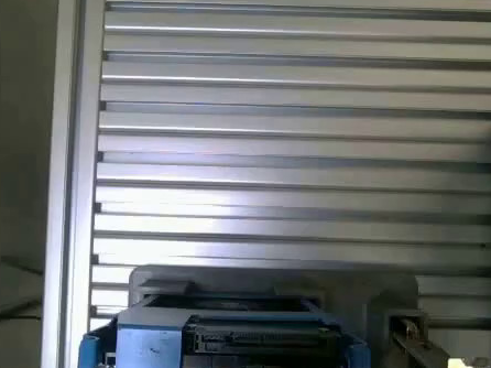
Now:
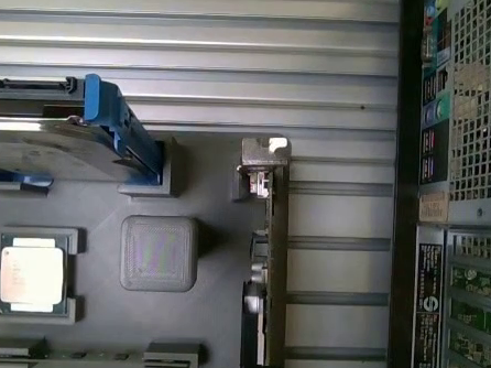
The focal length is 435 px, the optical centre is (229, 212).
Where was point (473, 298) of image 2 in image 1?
out of view
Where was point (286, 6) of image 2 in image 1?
[411, 149]
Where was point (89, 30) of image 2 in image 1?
[225, 171]
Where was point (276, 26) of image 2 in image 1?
[402, 169]
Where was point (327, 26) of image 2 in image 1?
[449, 169]
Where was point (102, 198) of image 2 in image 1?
hidden
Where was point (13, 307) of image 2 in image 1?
out of view
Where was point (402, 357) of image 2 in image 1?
out of view
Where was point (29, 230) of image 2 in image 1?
out of view
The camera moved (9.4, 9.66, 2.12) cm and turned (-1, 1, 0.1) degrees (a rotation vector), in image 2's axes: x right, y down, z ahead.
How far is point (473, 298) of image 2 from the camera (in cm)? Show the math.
In image 1: out of view, so can't triangulate
Estimated depth ~ 28.9 cm
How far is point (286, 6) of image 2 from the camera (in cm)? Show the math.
In image 1: (411, 149)
Lens distortion: small
With the camera's turn undone = (411, 149) rotated by (1, -1, -0.1) degrees = (402, 141)
Disparity in y = 141 - 6 = 135 px
Pixels from centre = 141 - 212 = -71 px
Depth = (focal length * move down - pixels from centre * move ahead) / disparity = (435 * 9.66 - (-71) * 2.12) / 135 = (4202.1 - (-150.52)) / 135 = 4352.62 / 135 = 32.2 cm
